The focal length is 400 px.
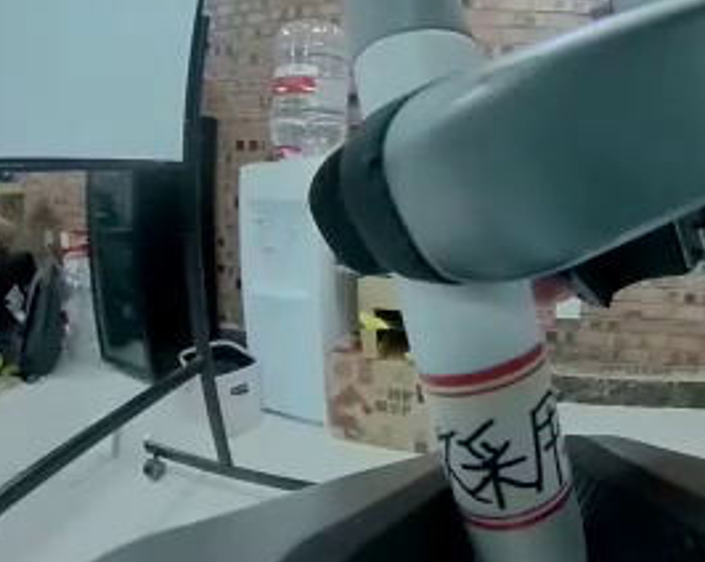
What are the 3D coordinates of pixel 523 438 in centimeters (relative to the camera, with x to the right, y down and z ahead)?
(2.6, 2.7, 5.9)

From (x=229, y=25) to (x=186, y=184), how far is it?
1.190 metres

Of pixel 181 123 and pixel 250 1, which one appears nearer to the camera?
pixel 181 123

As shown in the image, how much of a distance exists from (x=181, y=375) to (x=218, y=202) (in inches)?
42.44

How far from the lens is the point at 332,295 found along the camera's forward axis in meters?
1.284

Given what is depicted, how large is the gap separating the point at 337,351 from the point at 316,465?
337mm

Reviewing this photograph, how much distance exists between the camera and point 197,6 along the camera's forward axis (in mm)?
764

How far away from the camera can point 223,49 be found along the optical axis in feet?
5.486

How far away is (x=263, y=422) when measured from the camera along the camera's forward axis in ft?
4.624

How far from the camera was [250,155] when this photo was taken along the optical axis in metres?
1.702

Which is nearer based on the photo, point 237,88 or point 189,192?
point 189,192

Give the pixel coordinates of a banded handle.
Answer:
[496,499]

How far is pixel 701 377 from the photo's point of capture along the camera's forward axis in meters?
1.081

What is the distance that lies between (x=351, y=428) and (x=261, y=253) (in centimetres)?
59.6

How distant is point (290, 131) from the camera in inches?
48.85

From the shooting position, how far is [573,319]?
1.255 meters

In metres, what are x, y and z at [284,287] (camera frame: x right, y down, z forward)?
(-0.204, 0.021, 1.284)
